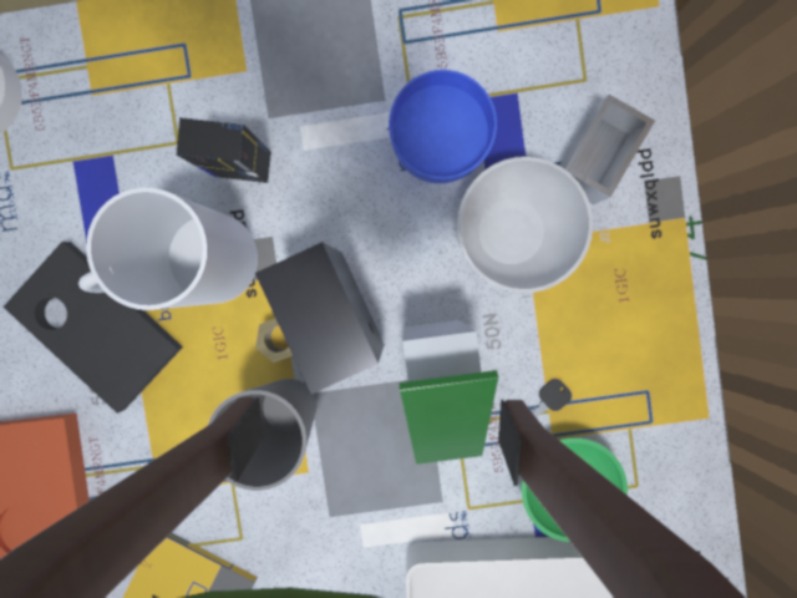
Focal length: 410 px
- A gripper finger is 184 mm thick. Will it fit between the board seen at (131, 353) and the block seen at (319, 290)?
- Nope
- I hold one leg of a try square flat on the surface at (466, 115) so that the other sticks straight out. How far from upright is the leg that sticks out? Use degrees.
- Approx. 0 deg
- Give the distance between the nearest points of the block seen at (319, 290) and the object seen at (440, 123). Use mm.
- Approx. 99 mm
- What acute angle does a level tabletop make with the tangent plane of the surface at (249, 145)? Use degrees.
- Approx. 90 deg
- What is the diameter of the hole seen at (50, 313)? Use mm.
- Approx. 32 mm
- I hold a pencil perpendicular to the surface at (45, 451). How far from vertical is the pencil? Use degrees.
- Approx. 0 deg
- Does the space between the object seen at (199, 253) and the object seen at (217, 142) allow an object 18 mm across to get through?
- Yep
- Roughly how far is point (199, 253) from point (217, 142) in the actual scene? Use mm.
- Approx. 116 mm
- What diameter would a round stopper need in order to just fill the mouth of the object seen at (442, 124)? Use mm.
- Approx. 93 mm
